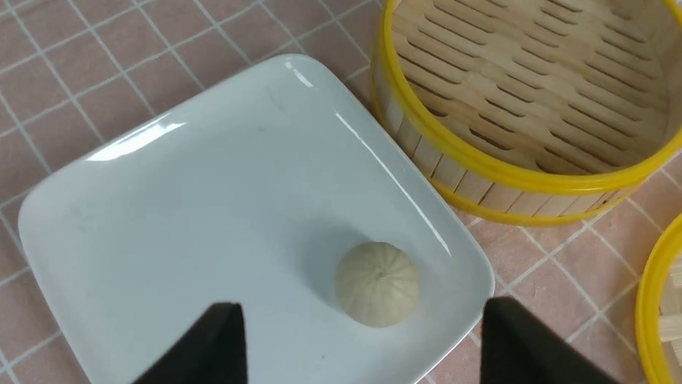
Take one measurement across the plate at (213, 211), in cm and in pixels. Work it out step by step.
Real span ≈ 24.6 cm
Opposite edges: (82, 367), (425, 179)
Span in pixels = sqrt((425 - 82)^2 + (367 - 179)^2) = 391 px
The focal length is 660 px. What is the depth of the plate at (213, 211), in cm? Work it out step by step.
Distance from the camera = focal length * real span / span in pixels = 660 * 24.6 / 391 = 41.5 cm
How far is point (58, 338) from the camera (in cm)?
41.0
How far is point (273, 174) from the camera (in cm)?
46.6
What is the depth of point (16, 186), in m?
0.453
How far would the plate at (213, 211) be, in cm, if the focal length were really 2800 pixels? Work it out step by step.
Distance from the camera = focal length * real span / span in pixels = 2800 * 24.6 / 391 = 176.2 cm
